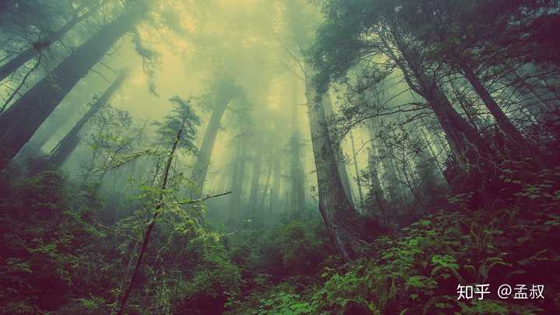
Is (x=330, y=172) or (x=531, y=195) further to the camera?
(x=330, y=172)

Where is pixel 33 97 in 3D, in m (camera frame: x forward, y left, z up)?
(6.46, 7.34, 1.78)

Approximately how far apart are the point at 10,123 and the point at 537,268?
37.0 ft

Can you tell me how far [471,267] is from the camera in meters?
2.72

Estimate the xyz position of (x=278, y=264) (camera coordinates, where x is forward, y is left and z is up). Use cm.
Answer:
(683, 6, -337)

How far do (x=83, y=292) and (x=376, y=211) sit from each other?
8149mm

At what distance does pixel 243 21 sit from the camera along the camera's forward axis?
12508 mm

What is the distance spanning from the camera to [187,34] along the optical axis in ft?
42.0

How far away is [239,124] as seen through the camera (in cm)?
1905

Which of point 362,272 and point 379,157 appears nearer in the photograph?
point 362,272

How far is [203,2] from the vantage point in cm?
1268

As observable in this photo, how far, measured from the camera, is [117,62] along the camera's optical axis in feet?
82.3

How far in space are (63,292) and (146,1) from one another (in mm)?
11670

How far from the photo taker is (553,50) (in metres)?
4.41

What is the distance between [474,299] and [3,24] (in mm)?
15297

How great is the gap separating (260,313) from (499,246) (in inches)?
147

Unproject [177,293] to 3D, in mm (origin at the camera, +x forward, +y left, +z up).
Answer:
(5008, 2355, -3134)

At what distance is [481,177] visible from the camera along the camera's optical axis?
442cm

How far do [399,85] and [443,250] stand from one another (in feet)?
79.9

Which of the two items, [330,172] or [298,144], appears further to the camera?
[298,144]

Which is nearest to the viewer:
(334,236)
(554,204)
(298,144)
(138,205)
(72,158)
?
(554,204)

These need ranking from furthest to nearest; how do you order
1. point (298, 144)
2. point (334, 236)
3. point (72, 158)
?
point (72, 158) > point (298, 144) > point (334, 236)

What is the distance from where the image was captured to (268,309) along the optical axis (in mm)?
4277
